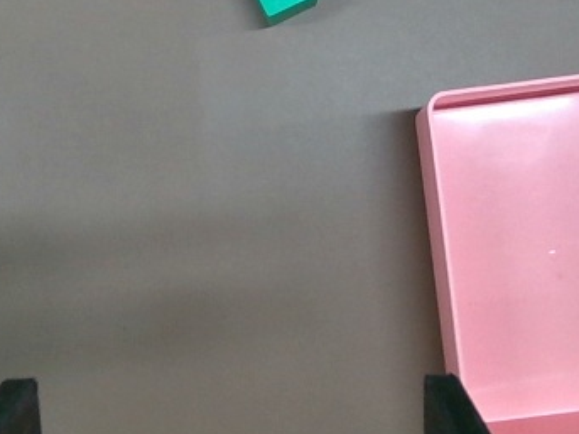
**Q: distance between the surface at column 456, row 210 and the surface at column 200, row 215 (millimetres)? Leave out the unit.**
240

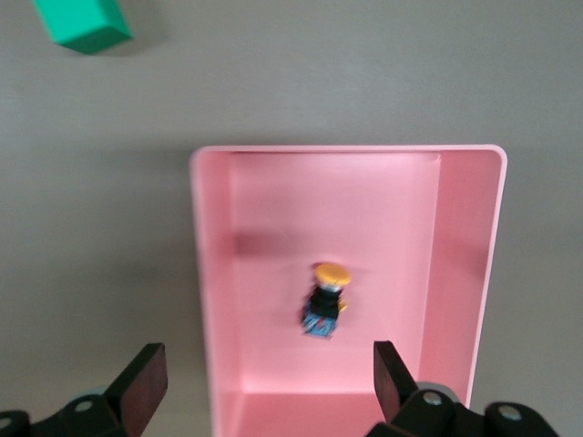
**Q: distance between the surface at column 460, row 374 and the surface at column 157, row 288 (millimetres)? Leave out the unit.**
332

